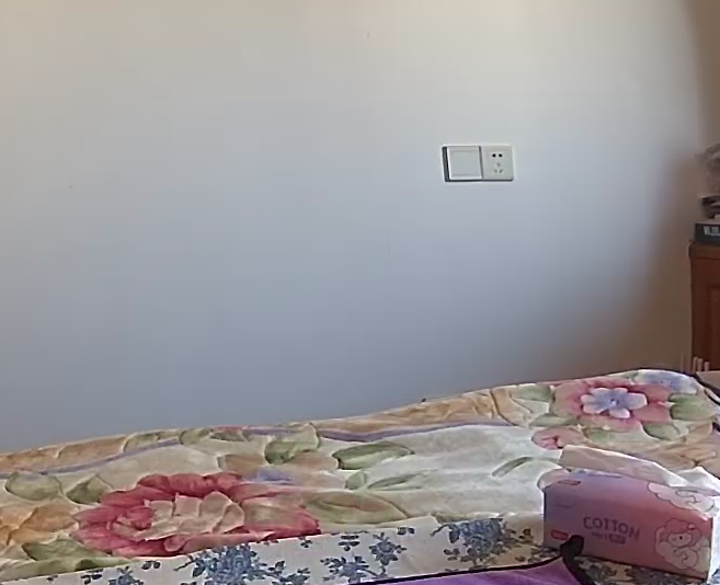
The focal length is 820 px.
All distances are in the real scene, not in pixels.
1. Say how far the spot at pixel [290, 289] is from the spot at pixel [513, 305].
About 0.53m apart.
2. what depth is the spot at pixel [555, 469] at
It's roughly 0.91m from the lens.
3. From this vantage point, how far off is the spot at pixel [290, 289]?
I'd estimate 1.83m.
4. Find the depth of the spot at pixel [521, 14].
1.89m.
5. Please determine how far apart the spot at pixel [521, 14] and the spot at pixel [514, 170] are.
roughly 0.39m
